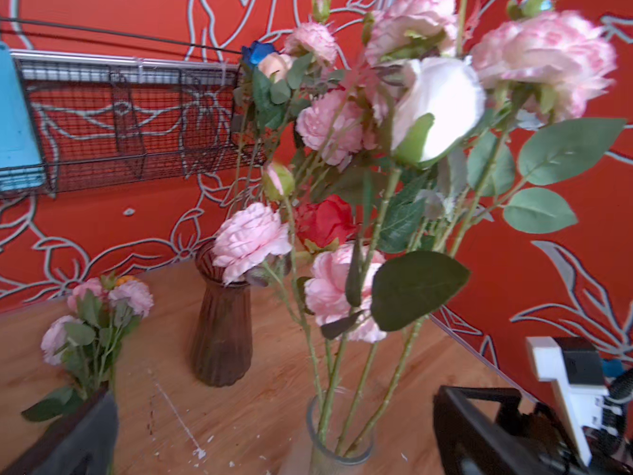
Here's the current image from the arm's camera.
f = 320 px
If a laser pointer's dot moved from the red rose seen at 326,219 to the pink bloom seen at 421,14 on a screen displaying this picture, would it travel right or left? right
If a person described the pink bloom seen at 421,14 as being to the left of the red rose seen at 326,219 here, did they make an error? yes
